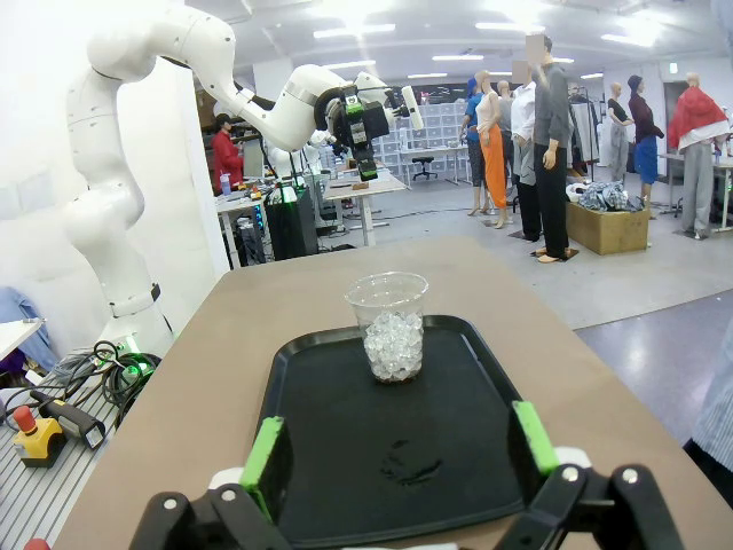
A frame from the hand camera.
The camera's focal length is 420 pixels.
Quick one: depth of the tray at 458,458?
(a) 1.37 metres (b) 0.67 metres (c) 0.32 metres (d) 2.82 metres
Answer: c
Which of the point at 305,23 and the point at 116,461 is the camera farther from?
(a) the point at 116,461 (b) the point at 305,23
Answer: b
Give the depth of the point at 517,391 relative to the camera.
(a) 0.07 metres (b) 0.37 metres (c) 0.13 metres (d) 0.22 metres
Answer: b
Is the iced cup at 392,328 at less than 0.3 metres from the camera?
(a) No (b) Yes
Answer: a
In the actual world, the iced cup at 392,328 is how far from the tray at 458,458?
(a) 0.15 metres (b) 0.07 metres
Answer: a
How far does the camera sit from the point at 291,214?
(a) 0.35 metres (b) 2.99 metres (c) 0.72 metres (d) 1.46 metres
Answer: b
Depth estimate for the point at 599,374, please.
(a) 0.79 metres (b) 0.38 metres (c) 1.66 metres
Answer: b
